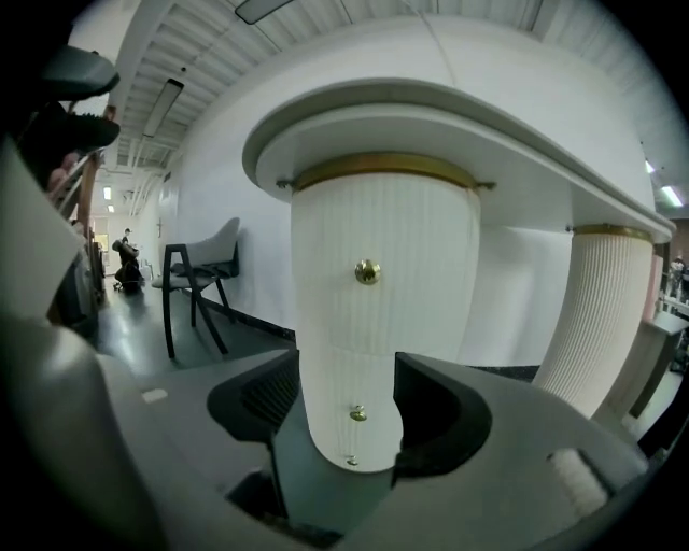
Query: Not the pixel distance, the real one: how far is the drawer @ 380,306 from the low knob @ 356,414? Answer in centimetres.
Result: 19.6
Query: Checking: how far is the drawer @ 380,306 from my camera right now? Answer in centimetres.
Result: 17.5
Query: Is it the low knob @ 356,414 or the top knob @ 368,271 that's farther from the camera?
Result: low knob
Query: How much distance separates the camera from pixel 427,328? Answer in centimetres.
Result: 18.1
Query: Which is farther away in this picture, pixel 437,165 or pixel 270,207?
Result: pixel 270,207
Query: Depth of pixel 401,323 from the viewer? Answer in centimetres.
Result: 17.6
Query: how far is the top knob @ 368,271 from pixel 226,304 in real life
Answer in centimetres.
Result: 133.5
